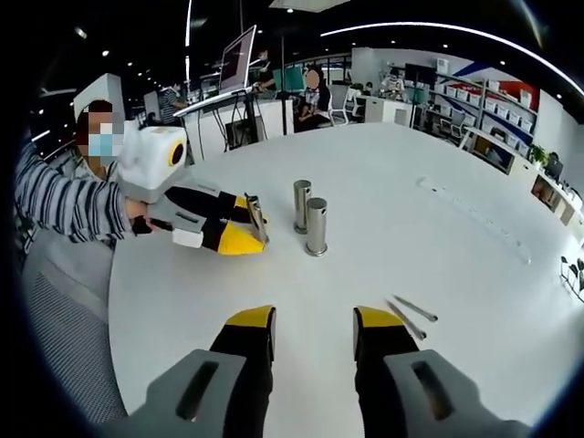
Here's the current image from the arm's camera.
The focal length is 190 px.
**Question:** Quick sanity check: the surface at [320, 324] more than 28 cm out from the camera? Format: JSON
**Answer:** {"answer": false}

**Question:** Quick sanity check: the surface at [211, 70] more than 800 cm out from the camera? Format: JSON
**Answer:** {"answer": false}

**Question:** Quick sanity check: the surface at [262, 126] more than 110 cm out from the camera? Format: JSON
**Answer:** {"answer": true}

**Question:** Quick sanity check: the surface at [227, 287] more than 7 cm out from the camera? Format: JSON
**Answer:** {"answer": true}

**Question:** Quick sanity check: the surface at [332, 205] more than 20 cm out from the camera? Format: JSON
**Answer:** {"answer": true}

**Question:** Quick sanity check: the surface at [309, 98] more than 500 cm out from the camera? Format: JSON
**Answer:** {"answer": false}

